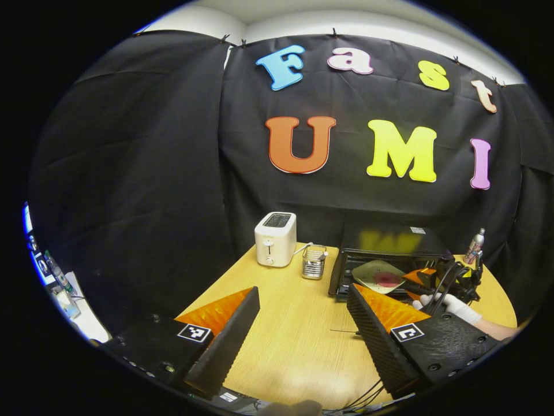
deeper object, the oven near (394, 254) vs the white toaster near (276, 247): The white toaster
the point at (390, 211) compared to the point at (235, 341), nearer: The point at (235, 341)
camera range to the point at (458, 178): 52 cm
